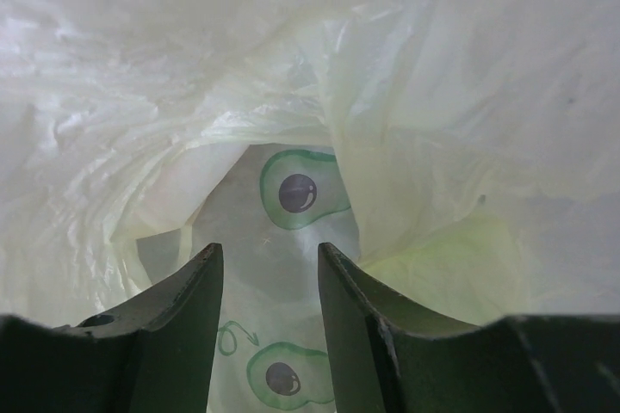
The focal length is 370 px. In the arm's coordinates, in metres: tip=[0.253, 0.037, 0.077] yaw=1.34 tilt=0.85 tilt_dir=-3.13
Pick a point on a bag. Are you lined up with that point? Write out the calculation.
Bag: at (441, 111)
Where the gripper would land, going straight down: (304, 229)
Error right in the picture ~ 0.073 m
Error up in the picture ~ 0.064 m
Picture right, in the arm's axes = (cos(yaw), sin(yaw)) = (cos(1.34), sin(1.34)) = (0.229, 0.973)
Picture up, in the arm's axes = (-sin(yaw), cos(yaw)) = (-0.973, 0.229)
Move = error right * picture right + error up * picture up = 0.073 * (0.229, 0.973) + 0.064 * (-0.973, 0.229) = (-0.046, 0.086) m
New position = tip + move = (0.253, 0.037) + (-0.046, 0.086) = (0.207, 0.123) m
Distance to move = sqrt((-0.046)**2 + 0.086**2) = 0.098 m
Lined up (within 0.02 m)? 0.098 >= 0.02, so no
